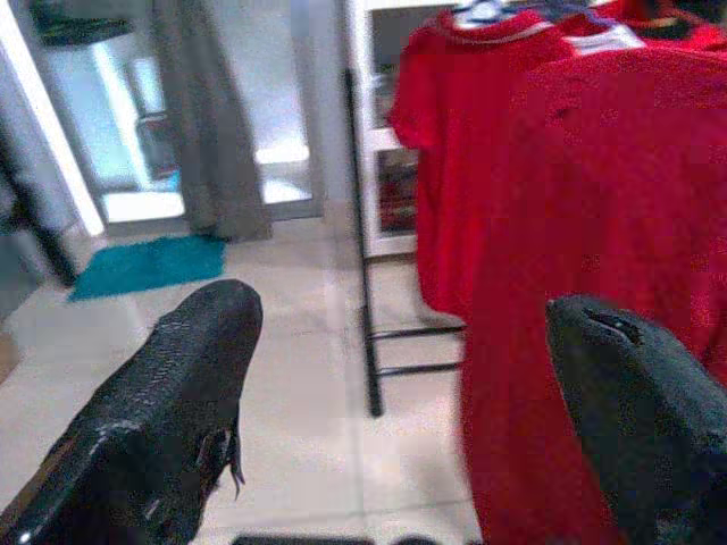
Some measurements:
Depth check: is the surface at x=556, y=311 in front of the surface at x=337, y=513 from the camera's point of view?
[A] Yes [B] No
[A]
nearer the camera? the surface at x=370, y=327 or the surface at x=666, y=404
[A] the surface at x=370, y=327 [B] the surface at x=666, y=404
[B]
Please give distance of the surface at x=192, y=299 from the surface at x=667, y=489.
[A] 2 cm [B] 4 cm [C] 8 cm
[C]
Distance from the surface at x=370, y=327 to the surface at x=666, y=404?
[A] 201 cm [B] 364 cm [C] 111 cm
[C]
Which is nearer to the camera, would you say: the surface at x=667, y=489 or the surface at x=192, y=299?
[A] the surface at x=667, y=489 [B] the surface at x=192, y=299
[A]
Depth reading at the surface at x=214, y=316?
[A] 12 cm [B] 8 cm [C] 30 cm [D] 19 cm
[B]
